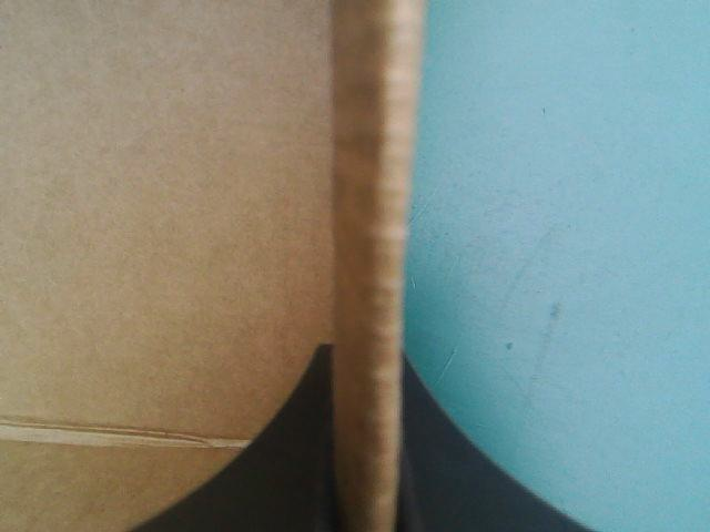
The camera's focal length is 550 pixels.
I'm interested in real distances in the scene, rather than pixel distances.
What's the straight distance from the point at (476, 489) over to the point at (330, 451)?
approx 2.2 cm
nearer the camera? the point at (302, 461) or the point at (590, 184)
I'd say the point at (302, 461).
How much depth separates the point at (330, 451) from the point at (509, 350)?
Something like 28.2 cm.
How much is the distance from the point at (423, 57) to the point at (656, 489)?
~33.2 cm
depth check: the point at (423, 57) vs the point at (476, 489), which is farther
It would be the point at (423, 57).
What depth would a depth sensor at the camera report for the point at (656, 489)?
That's 32.8 cm.
